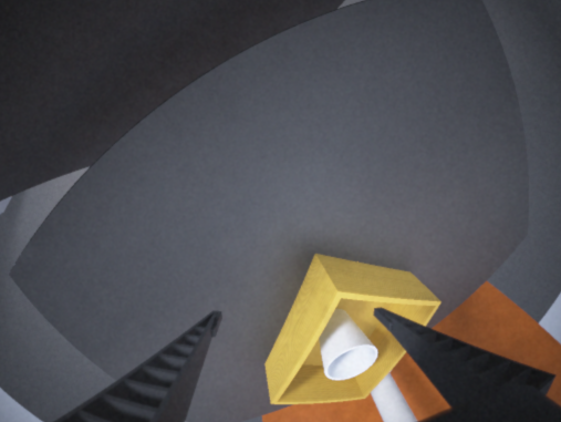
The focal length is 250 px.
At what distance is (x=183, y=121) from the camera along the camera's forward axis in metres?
0.226

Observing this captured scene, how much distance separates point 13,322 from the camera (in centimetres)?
86.5

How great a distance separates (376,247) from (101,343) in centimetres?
46.2

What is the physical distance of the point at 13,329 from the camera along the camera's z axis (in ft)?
2.886

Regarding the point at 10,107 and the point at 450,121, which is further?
the point at 450,121

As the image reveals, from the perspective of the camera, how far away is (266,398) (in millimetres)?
394

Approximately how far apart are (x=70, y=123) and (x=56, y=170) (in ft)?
0.693

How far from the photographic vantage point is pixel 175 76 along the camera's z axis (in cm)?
50.8

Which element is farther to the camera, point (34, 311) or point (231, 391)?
point (34, 311)

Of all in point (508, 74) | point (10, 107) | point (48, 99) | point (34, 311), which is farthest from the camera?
point (34, 311)

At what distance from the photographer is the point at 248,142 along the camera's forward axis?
0.244m

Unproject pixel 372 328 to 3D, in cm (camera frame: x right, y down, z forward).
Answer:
(15.5, 19.3, 36.2)

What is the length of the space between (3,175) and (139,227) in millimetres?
321

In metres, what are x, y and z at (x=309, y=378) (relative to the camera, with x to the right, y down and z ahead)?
(0.050, 0.271, 0.339)

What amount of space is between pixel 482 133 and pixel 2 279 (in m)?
2.128

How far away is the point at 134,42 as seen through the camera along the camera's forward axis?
0.257 meters

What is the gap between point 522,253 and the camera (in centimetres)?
140.2
